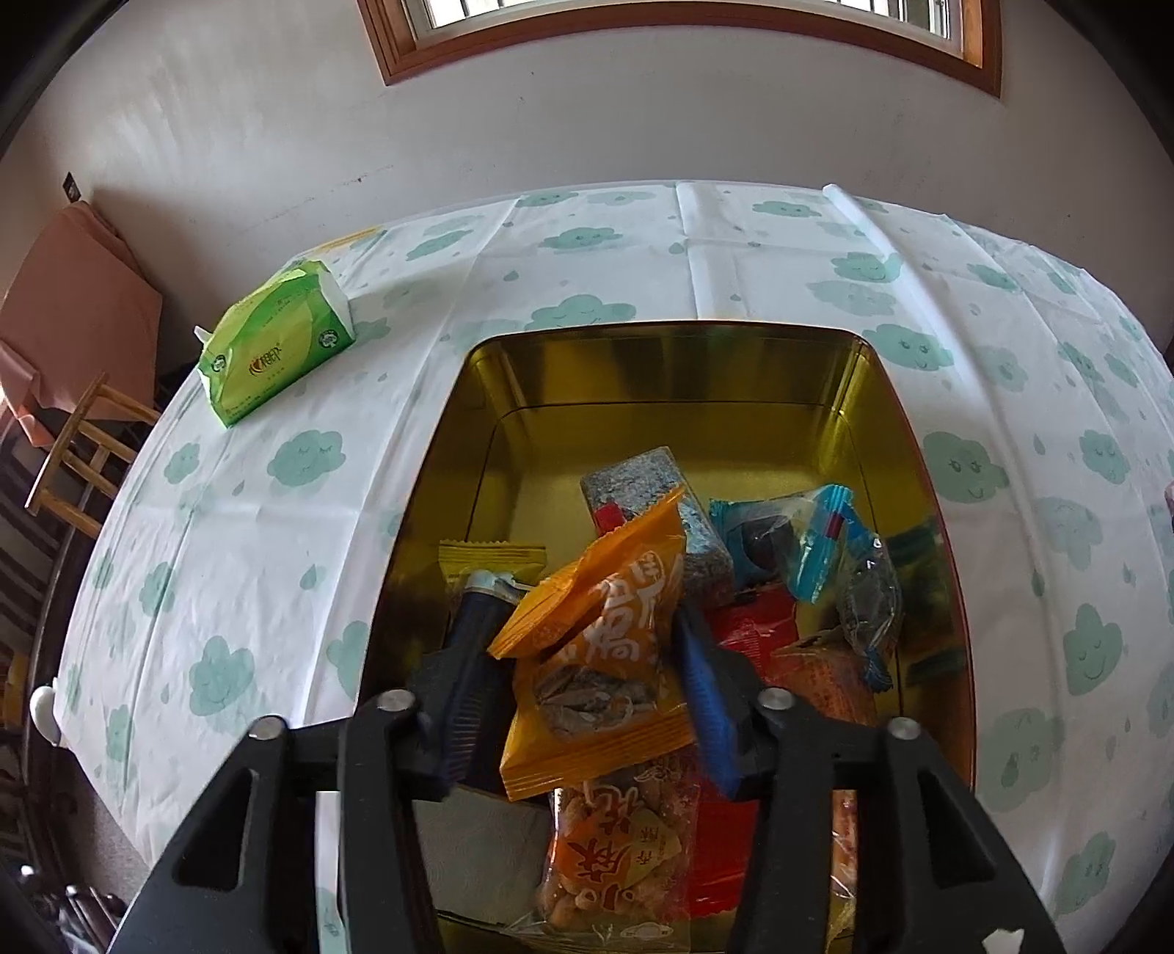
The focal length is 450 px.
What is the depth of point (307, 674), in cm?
16.8
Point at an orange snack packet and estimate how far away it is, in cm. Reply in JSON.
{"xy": [601, 704], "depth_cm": 9.9}
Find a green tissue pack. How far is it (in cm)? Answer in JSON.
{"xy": [279, 332], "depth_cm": 26.5}
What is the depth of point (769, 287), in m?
0.262
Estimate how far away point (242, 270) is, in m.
1.152
